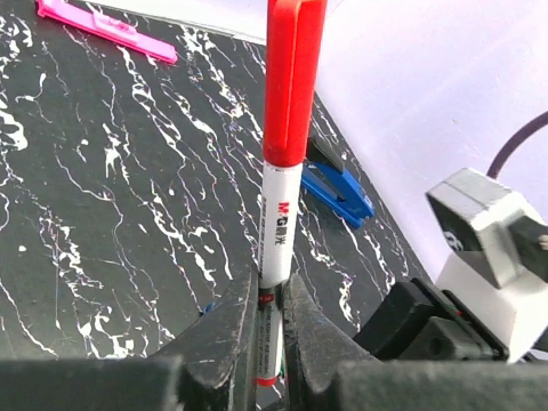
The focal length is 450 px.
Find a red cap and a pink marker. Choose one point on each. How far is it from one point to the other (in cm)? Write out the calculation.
Red cap: pixel (295, 65), depth ≈ 9.3 cm
Pink marker: pixel (107, 25), depth ≈ 49.0 cm
Difference across the image ≈ 26.7 cm
Depth difference = 49.0 − 9.3 = 39.7 cm
Total distance = √(difference across the image² + depth difference²) = √(26.7² + 39.7²) = 47.8 cm
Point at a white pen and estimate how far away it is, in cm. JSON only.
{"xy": [281, 225], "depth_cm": 12.3}
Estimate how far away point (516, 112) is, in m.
0.66
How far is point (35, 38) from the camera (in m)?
0.43
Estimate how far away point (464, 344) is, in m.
0.18
